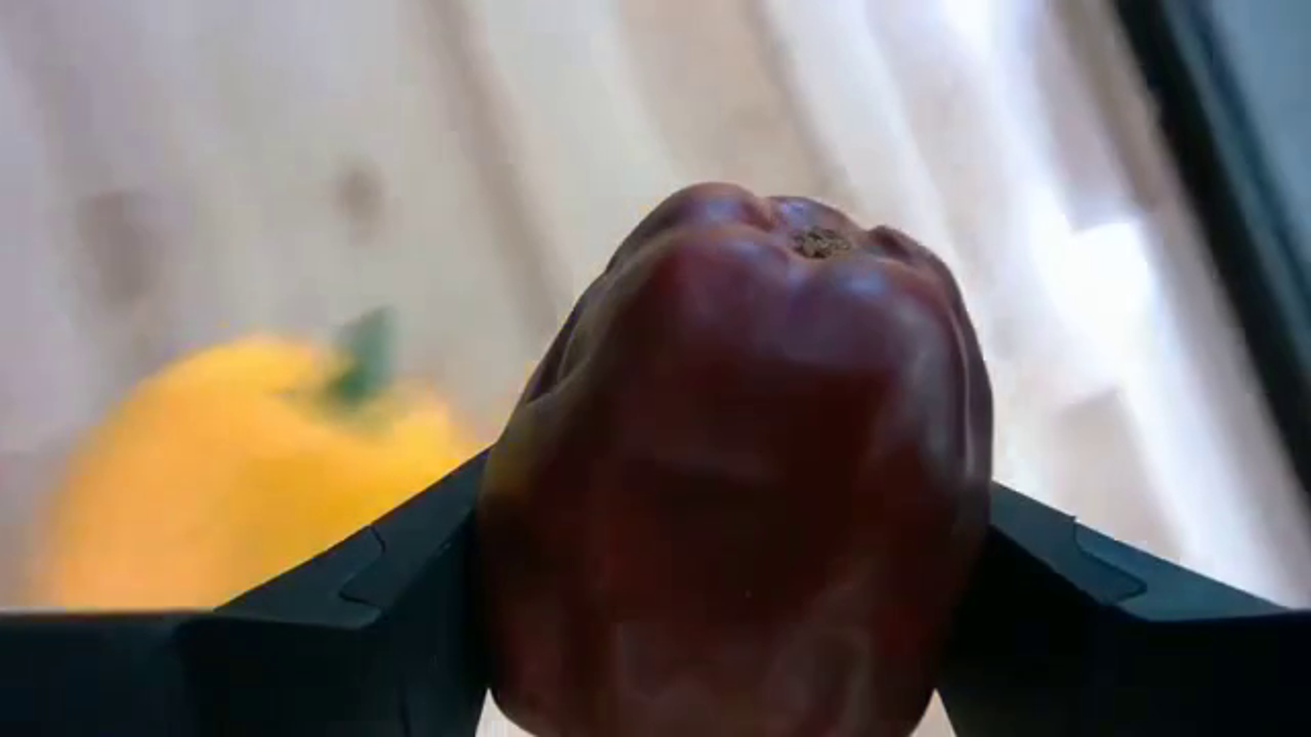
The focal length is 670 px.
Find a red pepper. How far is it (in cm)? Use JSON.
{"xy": [734, 498], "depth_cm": 6.6}
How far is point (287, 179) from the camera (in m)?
0.199
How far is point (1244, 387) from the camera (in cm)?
24.3
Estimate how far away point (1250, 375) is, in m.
0.243
